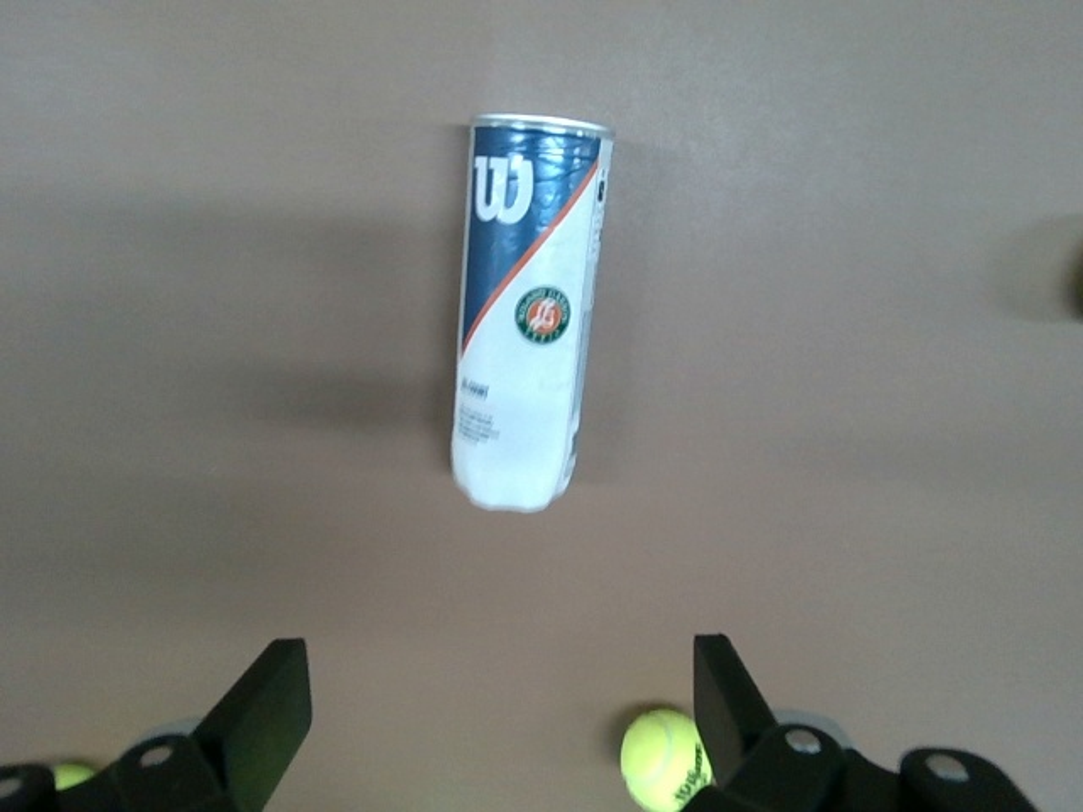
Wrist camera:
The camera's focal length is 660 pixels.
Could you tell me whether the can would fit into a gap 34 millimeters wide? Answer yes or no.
No
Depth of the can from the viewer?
Around 315 millimeters
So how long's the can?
Around 207 millimeters
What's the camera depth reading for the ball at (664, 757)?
Around 462 millimeters
